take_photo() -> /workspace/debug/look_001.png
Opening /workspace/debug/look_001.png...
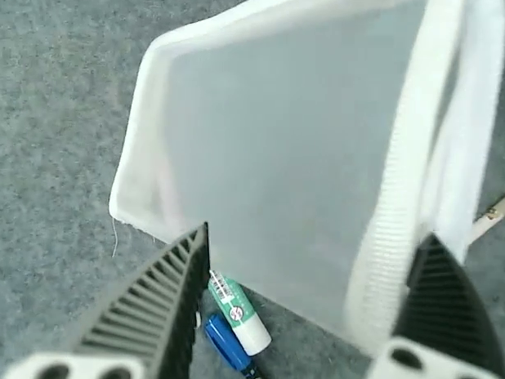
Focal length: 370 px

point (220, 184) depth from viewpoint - 198 millimetres
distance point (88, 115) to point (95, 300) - 136 millimetres
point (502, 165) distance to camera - 310 millimetres
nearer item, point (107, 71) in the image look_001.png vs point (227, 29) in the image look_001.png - point (227, 29) in the image look_001.png
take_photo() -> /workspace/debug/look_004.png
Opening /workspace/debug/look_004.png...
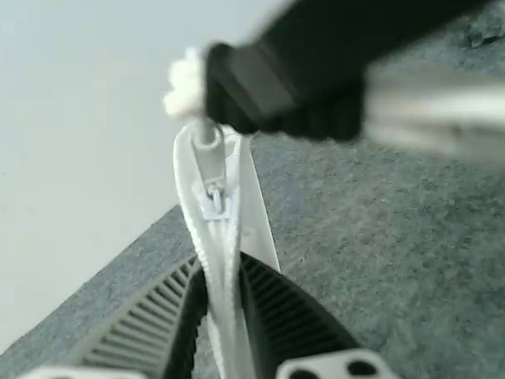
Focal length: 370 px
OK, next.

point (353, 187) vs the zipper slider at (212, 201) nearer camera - the zipper slider at (212, 201)
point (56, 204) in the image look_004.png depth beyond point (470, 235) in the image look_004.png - 206 millimetres
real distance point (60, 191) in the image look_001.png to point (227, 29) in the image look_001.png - 165 millimetres
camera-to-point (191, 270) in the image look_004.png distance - 113 millimetres
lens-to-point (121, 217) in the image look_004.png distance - 551 millimetres
